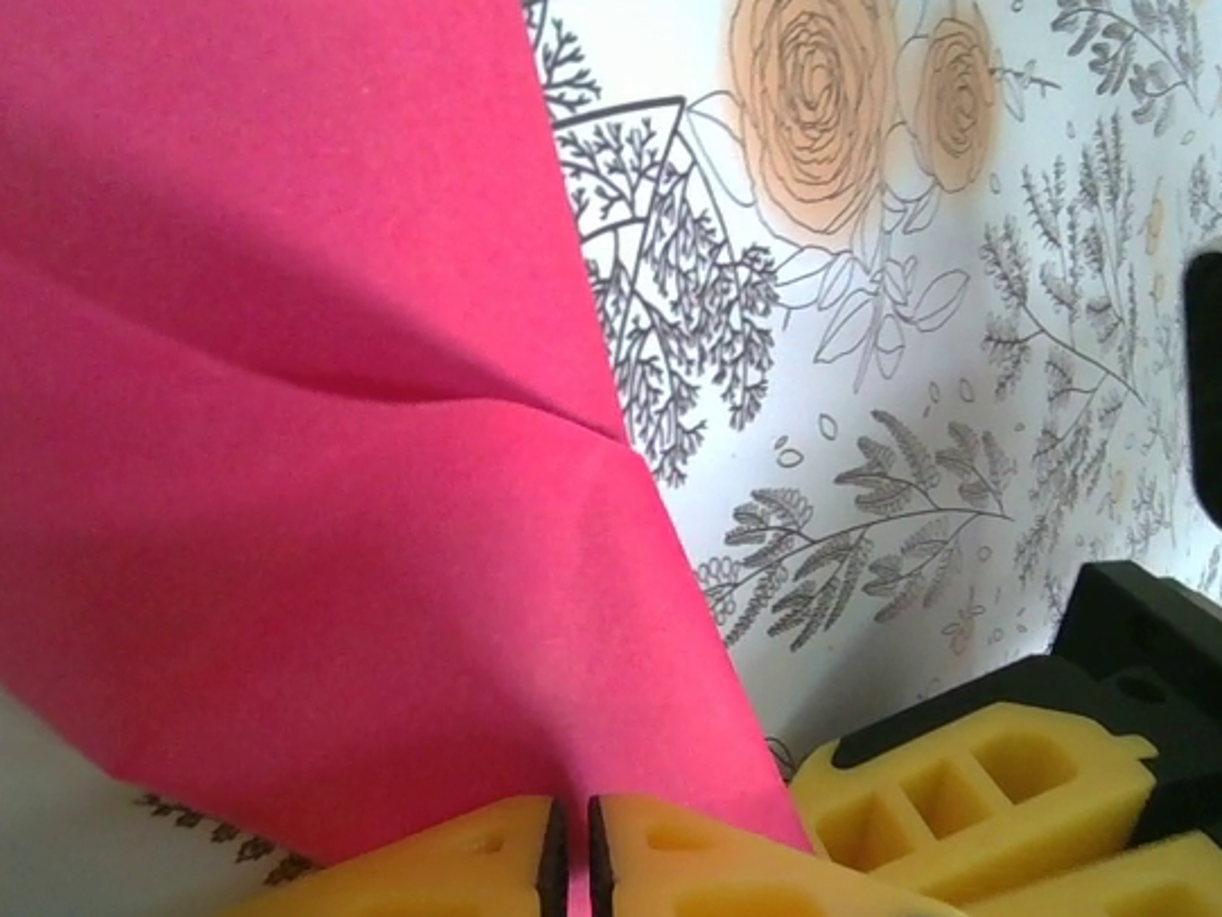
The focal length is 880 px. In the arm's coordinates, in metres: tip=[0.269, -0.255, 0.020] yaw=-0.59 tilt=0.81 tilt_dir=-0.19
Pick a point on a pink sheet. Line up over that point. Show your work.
Pink sheet: at (227, 423)
Spot straight below the gripper: (534, 809)
Error right in the image ~ -0.035 m
Error up in the image ~ 0.045 m
Image right, in the arm's axes = (cos(yaw), sin(yaw)) = (cos(-0.59), sin(-0.59)) = (0.831, -0.556)
Image up, in the arm's axes = (-sin(yaw), cos(yaw)) = (0.556, 0.831)
Move = error right * image right + error up * image up = -0.035 * (0.831, -0.556) + 0.045 * (0.556, 0.831) = (-0.004, 0.057) m
Goal = tip + move = (0.269, -0.255) + (-0.004, 0.057) = (0.265, -0.198) m
Distance to move = sqrt((-0.004)**2 + 0.057**2) = 0.057 m
Lined up before moving (within 0.02 m)? 0.057 >= 0.02, so no
